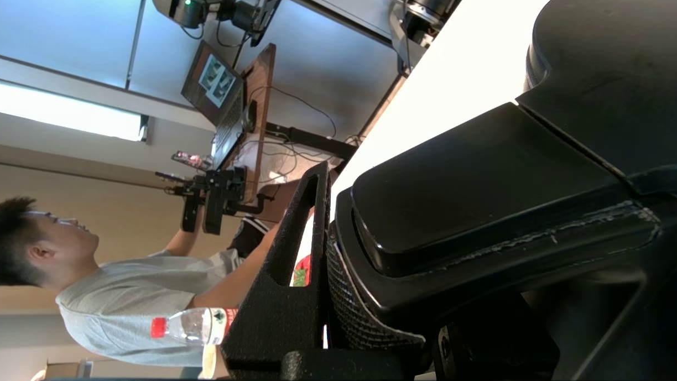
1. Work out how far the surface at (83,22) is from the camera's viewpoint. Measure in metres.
About 1.31 m from the camera.
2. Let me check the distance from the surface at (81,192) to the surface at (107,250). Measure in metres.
They're about 0.65 m apart.
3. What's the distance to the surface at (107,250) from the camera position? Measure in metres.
I'd estimate 2.38 m.
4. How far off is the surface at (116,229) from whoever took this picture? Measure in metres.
2.56 m or so.
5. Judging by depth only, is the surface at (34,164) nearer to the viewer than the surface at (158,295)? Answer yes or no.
No.
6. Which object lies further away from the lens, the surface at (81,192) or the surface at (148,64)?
I think the surface at (81,192).
